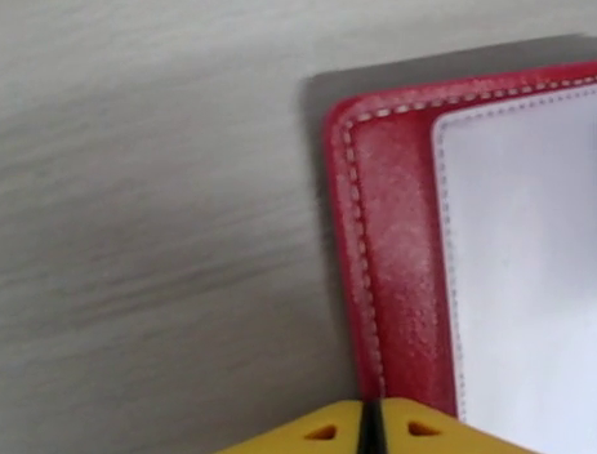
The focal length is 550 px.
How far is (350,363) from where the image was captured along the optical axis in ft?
0.303

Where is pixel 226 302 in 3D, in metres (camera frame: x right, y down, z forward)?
(-0.011, 0.012, 0.083)

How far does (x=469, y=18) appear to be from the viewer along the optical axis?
0.085 m

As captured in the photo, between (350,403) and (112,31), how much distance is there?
69mm

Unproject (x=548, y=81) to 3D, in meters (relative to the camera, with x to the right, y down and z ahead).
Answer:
(0.044, -0.025, 0.087)

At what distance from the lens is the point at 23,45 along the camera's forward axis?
6.6 centimetres

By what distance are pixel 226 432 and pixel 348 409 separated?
2.2cm

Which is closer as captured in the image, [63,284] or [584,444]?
[63,284]

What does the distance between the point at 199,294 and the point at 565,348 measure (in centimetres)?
7.2

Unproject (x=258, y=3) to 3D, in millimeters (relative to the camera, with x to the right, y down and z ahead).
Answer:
(-6, -33, 75)

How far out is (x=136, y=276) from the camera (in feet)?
0.257

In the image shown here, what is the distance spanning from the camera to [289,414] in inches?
3.59

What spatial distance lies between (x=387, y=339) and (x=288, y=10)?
5.5 centimetres

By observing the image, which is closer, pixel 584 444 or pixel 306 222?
pixel 306 222

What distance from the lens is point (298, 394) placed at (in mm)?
91

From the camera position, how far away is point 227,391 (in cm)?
8.7

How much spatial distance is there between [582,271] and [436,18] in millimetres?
56

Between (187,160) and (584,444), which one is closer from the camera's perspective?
(187,160)

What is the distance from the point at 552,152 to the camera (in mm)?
89

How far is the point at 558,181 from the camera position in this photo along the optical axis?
0.090 m

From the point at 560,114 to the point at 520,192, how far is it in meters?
0.017
